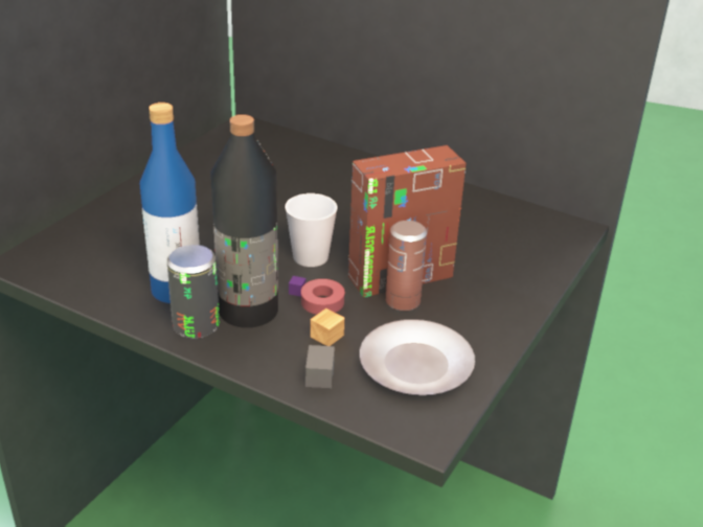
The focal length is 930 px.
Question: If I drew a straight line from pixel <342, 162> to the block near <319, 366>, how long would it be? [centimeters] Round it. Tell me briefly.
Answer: About 64 cm apart.

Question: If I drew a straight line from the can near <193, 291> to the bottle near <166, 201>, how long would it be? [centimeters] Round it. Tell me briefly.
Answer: About 13 cm apart.

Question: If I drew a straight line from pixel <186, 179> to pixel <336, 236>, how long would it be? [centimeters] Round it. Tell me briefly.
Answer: About 34 cm apart.

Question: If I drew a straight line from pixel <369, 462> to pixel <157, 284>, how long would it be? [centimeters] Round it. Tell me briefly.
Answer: About 89 cm apart.

